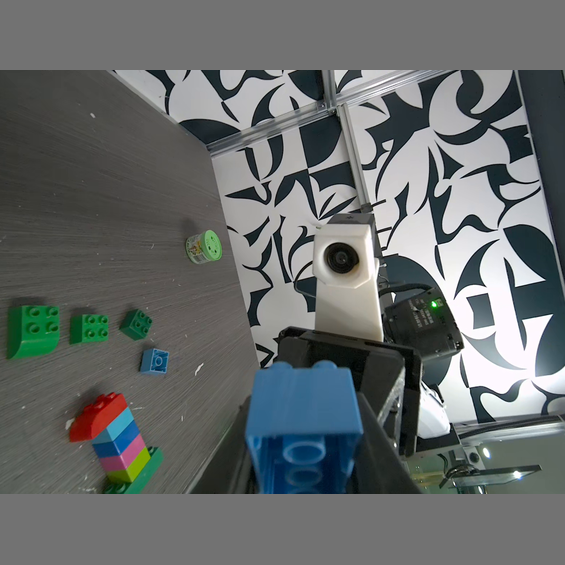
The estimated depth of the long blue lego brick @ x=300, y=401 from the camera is 69 millimetres.
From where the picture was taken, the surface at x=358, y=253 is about 140 millimetres away.
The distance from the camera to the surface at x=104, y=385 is 346 millimetres.
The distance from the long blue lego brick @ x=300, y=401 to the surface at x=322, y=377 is 10 millimetres.
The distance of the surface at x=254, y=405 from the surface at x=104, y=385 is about 371 millimetres.
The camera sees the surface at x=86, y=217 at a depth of 367 millimetres.
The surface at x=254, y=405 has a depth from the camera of 69 millimetres.
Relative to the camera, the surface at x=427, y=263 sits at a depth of 713 millimetres.
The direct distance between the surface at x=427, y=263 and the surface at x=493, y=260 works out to 185 millimetres.
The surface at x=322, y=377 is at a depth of 74 millimetres.
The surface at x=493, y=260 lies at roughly 667 millimetres from the camera.
